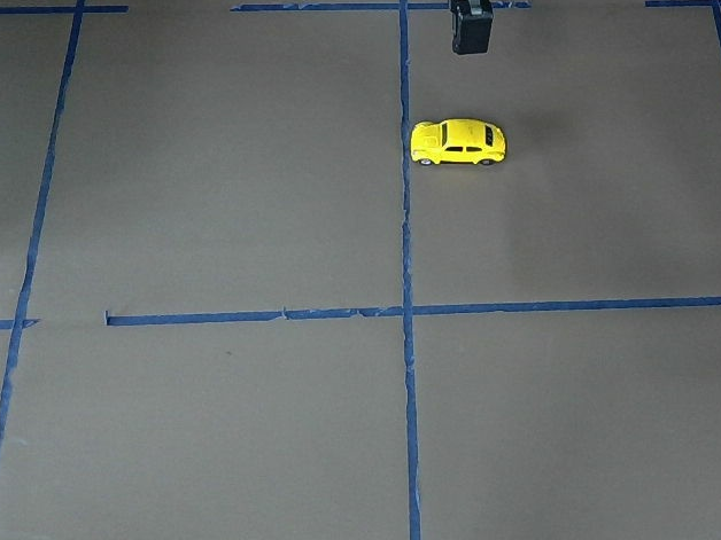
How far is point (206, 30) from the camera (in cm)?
96.8
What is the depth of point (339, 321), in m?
0.824
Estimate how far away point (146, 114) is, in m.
0.917
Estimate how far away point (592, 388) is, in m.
0.809
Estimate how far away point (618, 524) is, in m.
0.757
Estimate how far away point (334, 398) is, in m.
0.791
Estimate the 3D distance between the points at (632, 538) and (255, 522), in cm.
35.6
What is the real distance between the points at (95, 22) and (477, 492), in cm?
71.0
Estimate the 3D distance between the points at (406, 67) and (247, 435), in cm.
45.9
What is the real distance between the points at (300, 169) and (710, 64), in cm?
51.4
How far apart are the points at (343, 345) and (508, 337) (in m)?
0.170
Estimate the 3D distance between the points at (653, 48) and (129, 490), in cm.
76.2
